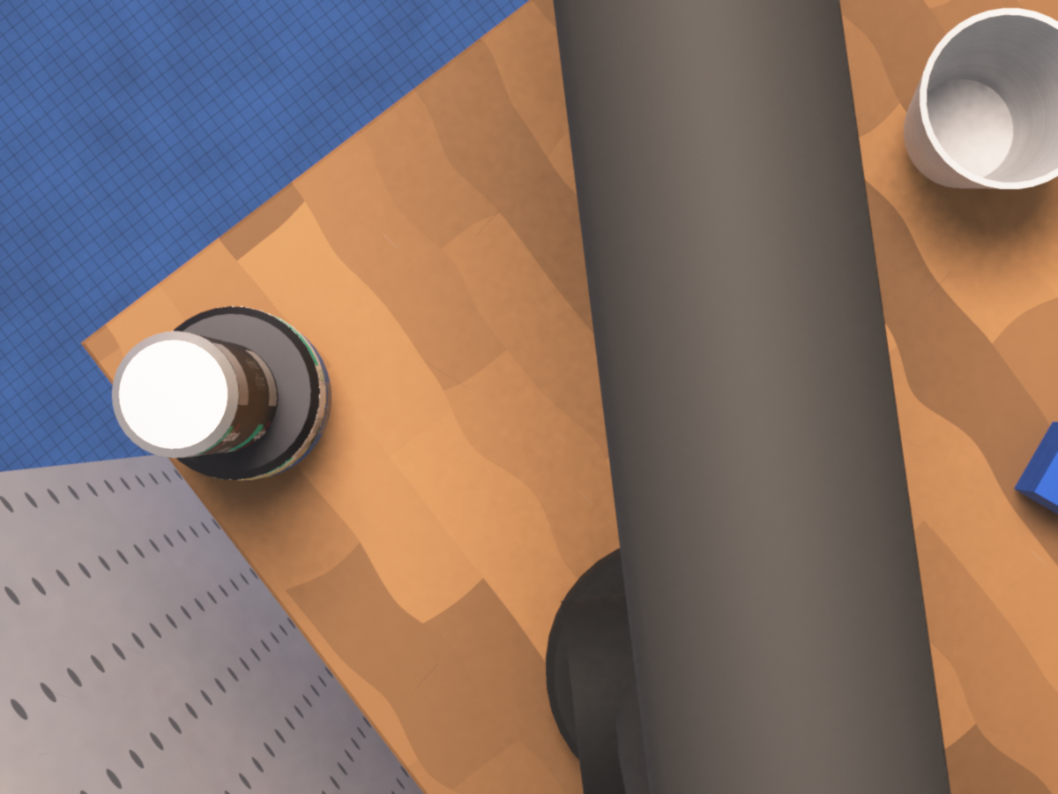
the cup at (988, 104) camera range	0.991 m
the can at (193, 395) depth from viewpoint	0.790 m
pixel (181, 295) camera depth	0.994 m
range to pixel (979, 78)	0.985 m
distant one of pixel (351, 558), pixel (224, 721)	Pixel (224, 721)
